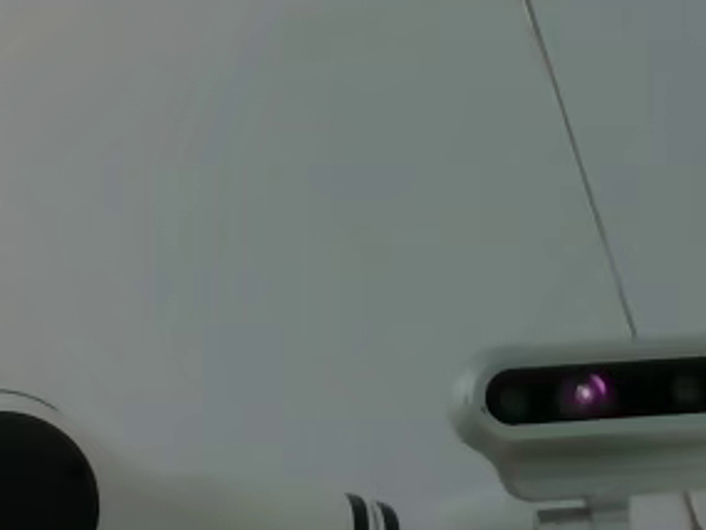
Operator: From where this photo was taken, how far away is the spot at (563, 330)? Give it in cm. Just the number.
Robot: 84.0
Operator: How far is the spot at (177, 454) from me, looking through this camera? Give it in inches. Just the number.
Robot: 33.4
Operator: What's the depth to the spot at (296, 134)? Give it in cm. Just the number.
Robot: 86.1
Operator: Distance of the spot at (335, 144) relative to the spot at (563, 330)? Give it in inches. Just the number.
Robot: 6.6
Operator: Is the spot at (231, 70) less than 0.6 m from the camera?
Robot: No.
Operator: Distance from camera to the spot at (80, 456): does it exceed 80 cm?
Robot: No.
